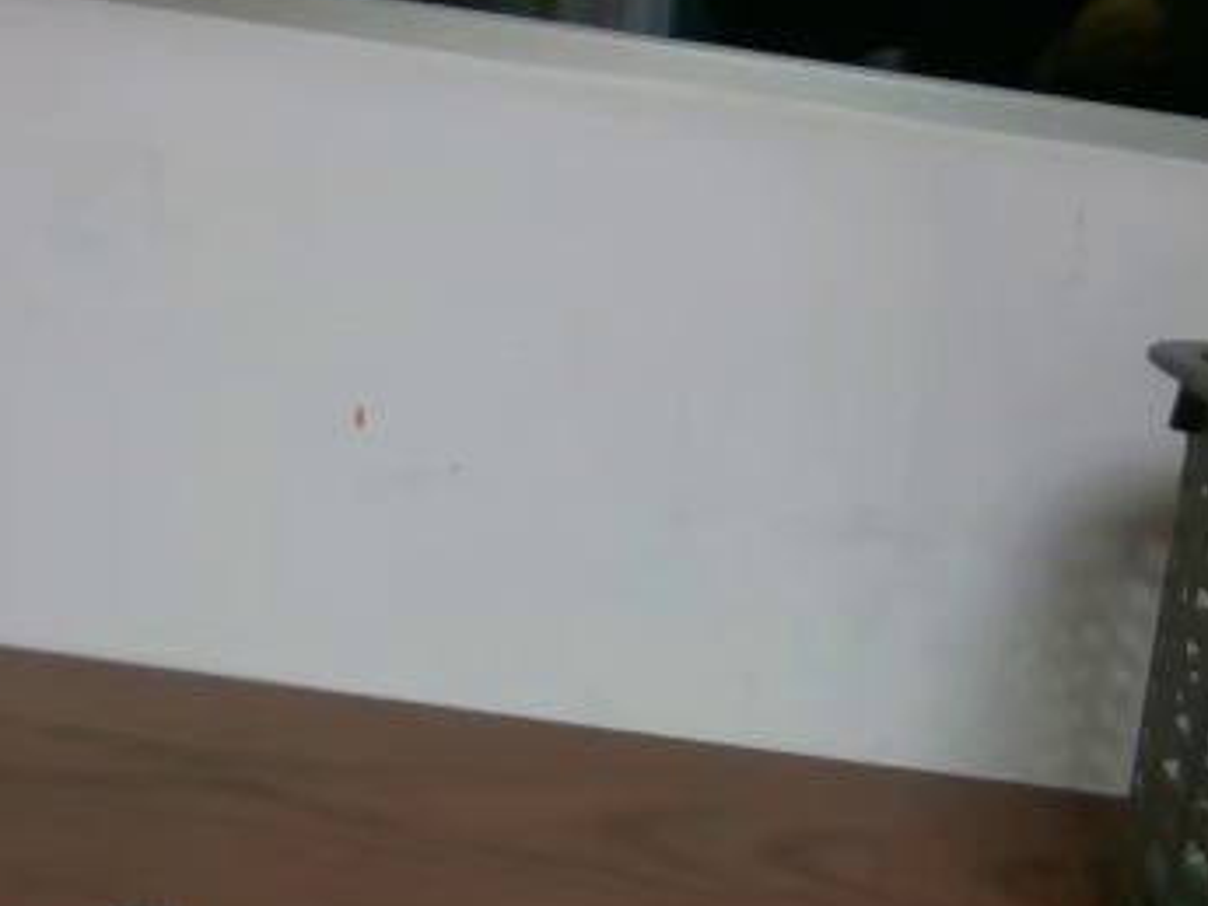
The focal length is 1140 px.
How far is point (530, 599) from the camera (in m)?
0.656
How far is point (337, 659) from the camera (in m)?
0.674
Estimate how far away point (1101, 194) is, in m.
0.573
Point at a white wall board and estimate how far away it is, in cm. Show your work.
Location: (737, 501)
Endpoints: (669, 731), (755, 100)
Span in the image = √((755 − 669)² + (731 − 100)²) = 637 px
True span ≈ 35.2 cm
Depth = focal length × true span / span in the image = 1140 × 35.2 / 637 = 63.0 cm
